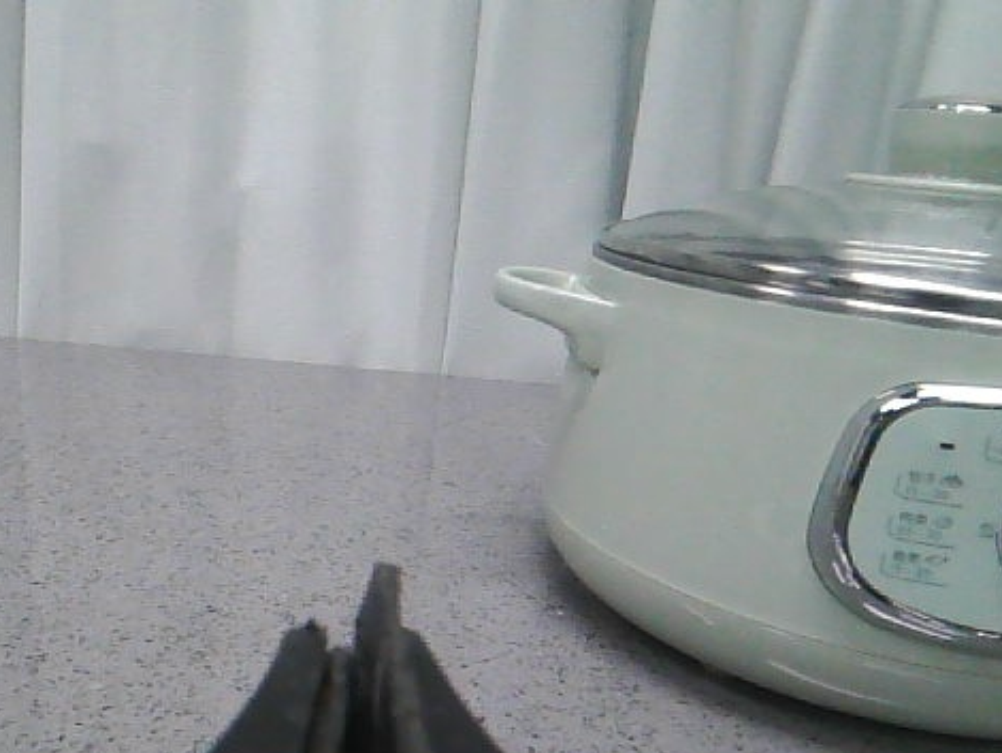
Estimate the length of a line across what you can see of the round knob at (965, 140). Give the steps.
Actual size ~ 2.6 cm
Opposite edges: (962, 180), (970, 100)
Apparent size = sqrt((970 - 962)**2 + (180 - 100)**2) = 80 px
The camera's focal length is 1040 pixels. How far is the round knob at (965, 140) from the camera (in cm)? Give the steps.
Distance = focal length * actual size / apparent size = 1040 * 2.6 / 80 = 33.8 cm
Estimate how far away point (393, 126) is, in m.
0.730
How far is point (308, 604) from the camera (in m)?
0.386
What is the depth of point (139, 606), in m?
0.373
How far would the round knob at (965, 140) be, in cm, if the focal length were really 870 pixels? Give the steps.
Distance = focal length * actual size / apparent size = 870 * 2.6 / 80 = 28.3 cm
